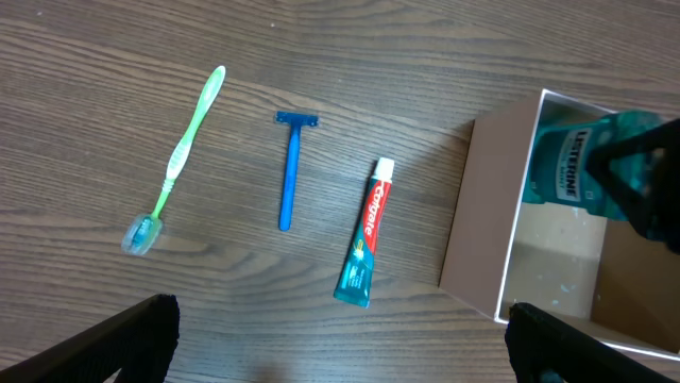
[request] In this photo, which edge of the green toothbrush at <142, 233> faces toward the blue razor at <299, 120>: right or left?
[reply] right
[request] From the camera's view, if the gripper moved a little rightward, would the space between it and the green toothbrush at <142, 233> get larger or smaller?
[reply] larger
